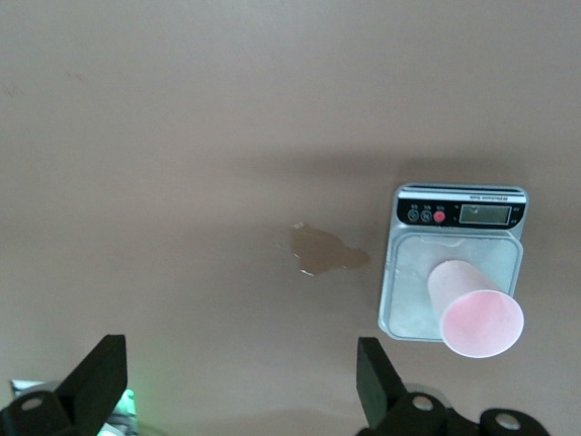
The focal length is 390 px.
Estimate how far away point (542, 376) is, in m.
0.53
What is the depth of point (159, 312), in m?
0.54
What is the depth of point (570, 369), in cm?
52.0
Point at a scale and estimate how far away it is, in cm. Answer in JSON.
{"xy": [471, 224], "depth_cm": 43.9}
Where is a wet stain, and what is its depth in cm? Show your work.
Pixel: (322, 253)
Edges: (290, 242), (354, 267)
Apparent span = √((354 - 290)² + (267 - 242)²) = 69 px
Physical span ≈ 8.8 cm
Distance = focal length × physical span / apparent span = 390 × 8.8 / 69 = 49.7 cm
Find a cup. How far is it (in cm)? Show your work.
Pixel: (480, 319)
Edges: (444, 340), (493, 283)
Apparent span = √((493 - 444)² + (340 - 283)²) = 75 px
Physical span ≈ 7.1 cm
Distance = focal length × physical span / apparent span = 390 × 7.1 / 75 = 36.9 cm
